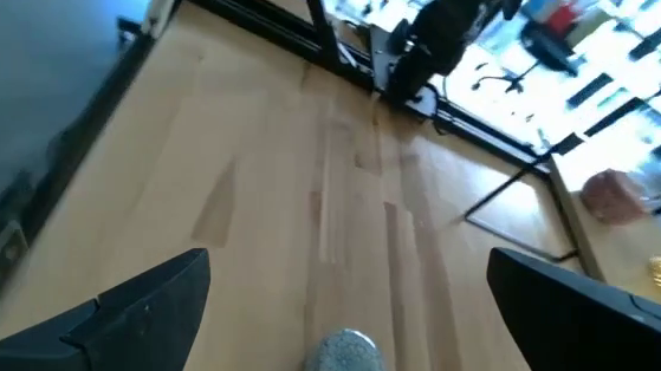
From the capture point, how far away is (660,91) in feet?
9.098

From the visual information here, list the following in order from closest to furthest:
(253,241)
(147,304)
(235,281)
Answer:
(147,304)
(235,281)
(253,241)

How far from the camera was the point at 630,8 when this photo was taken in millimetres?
3175

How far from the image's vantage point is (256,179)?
16.02 inches

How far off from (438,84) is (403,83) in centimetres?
12.8

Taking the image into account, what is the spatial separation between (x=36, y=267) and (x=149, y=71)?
0.245 meters

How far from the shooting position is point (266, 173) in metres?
0.419

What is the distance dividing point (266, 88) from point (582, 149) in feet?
1.395

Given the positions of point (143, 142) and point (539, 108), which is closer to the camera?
point (143, 142)

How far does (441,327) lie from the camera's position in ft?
1.364

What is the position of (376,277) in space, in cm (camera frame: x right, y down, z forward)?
(5.0, 9.9, 41.2)

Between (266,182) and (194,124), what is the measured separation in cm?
9.9

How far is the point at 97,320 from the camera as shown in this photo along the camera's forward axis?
6.2 cm

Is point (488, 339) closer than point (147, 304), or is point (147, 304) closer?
point (147, 304)

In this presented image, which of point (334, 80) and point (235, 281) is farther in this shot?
point (334, 80)

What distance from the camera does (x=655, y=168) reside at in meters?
4.165

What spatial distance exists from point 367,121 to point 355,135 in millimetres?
50

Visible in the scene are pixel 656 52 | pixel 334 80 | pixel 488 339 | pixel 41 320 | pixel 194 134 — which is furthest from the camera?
pixel 656 52

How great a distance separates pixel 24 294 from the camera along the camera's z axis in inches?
9.74

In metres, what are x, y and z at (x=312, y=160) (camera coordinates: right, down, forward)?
(-0.022, -0.031, 0.470)

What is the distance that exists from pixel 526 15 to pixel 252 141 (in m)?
2.214

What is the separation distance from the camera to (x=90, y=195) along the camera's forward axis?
30.8 centimetres

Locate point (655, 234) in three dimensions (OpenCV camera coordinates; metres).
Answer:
(0.403, 0.061, 0.477)
